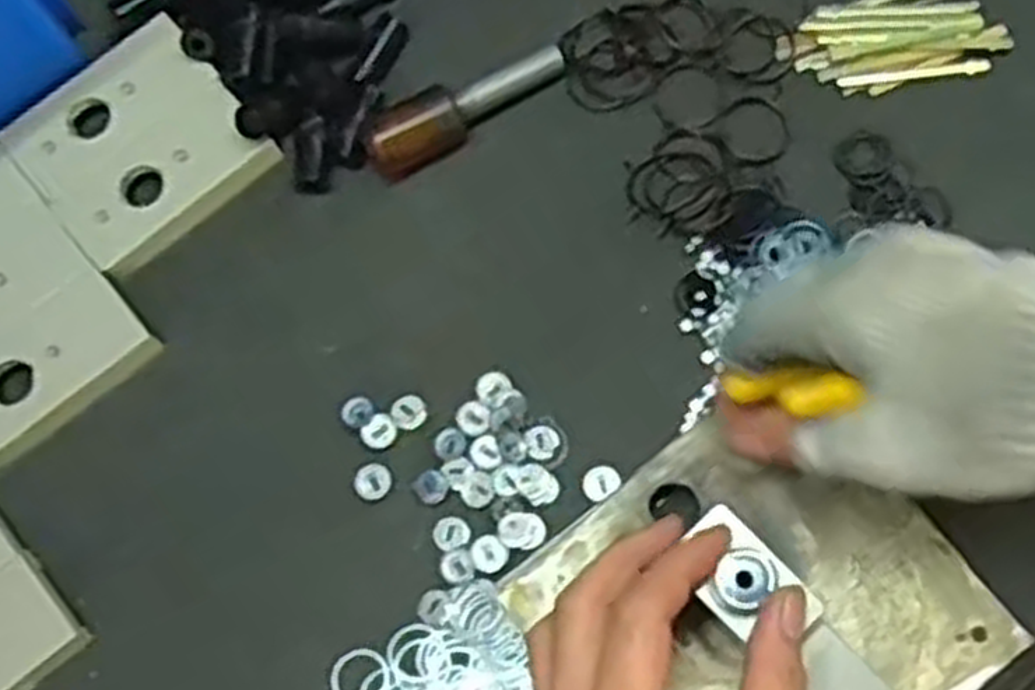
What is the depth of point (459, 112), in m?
0.473
